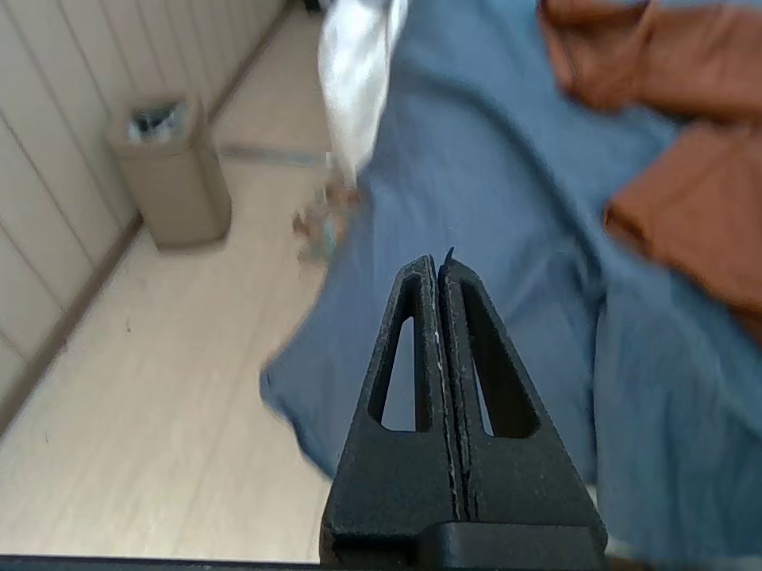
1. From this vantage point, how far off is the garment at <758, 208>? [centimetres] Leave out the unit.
34.3
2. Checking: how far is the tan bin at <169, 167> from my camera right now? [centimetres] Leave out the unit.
101.0
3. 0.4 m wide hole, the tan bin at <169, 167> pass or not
Yes
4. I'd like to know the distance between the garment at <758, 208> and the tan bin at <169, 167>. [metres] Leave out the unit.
0.967
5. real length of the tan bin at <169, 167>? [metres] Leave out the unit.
0.310
